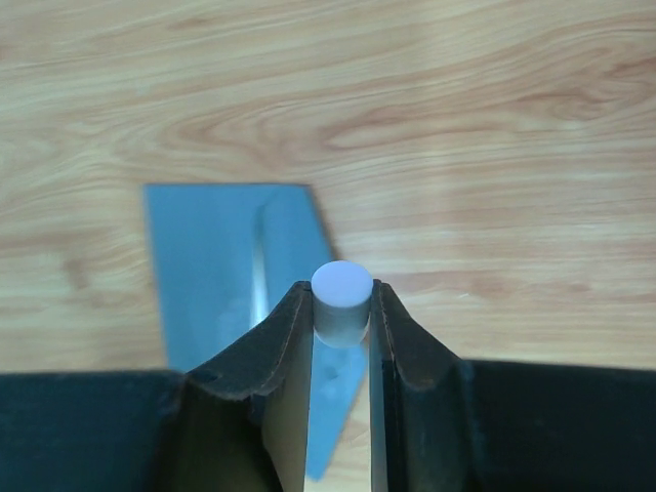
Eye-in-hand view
Find the distance between the spot at pixel [118, 224] and the camera. Measure in inches. Leave out the unit.
13.2
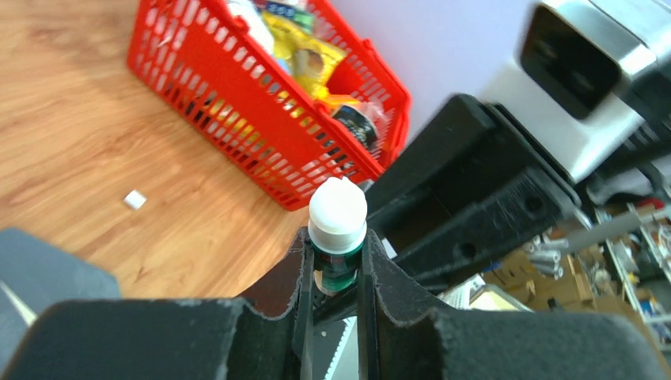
Find the distance between the spot at pixel [383, 285] and the camera. Measure in inches. Leave out the unit.
3.4
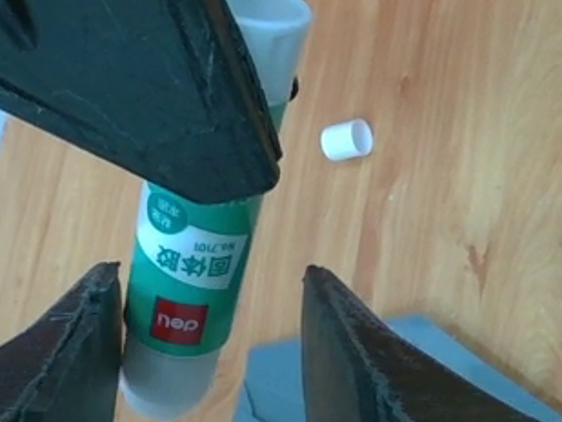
Find the distance between the spot at pixel [130, 388] and the camera. Measure in inches. Leave out the unit.
5.5
